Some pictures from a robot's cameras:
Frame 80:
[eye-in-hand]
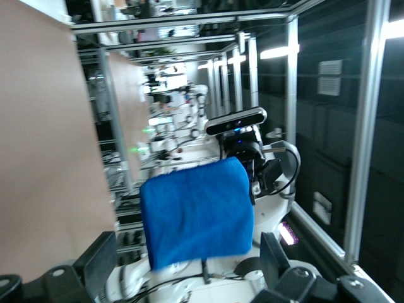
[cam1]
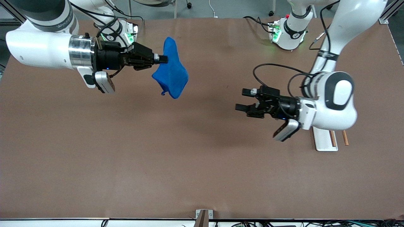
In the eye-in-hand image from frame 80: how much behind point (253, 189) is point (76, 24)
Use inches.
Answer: 33
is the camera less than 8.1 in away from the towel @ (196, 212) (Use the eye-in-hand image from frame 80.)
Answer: nope
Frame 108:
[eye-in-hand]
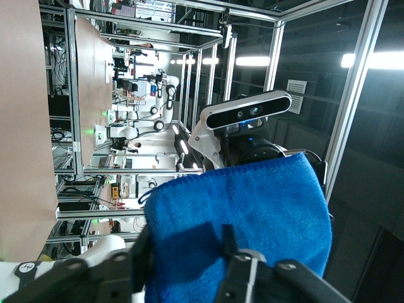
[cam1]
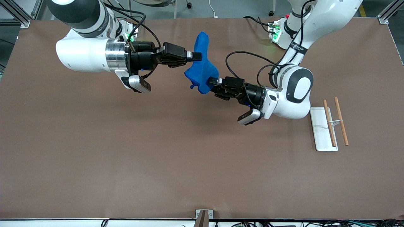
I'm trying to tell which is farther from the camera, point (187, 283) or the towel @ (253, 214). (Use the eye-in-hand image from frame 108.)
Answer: towel @ (253, 214)
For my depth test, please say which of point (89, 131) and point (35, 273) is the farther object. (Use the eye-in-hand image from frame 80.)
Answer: point (89, 131)
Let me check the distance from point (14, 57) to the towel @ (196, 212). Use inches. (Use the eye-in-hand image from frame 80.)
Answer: 33
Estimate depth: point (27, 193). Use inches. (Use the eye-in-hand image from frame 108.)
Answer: 39
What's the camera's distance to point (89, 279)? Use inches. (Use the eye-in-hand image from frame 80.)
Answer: 5
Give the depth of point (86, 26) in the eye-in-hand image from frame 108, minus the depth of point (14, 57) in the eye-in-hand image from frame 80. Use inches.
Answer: 45
